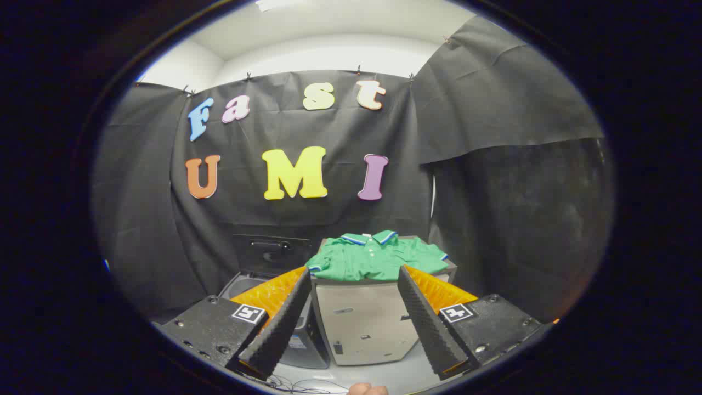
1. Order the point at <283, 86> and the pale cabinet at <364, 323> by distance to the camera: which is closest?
the pale cabinet at <364, 323>
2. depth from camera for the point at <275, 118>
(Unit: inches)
34.6 in
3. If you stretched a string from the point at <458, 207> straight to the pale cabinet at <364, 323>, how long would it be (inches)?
28.6 in
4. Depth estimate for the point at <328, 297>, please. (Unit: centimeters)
37.7 cm
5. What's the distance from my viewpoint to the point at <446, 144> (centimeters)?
76.9 cm
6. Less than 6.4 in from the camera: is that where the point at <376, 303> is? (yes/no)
no
